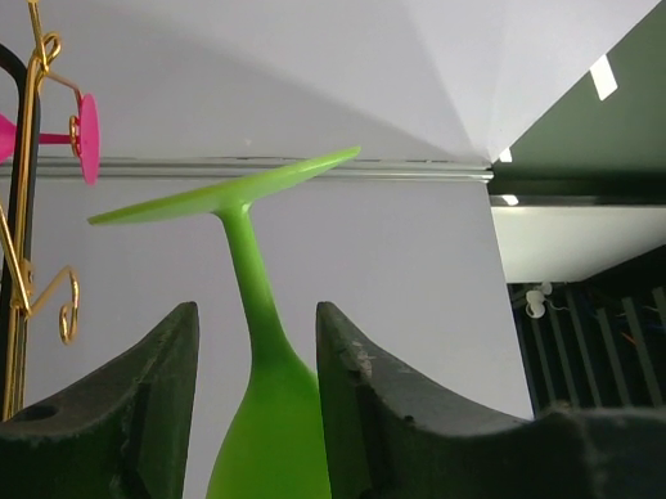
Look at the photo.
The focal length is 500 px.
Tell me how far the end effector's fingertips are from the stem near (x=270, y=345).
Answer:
about 0.013 m
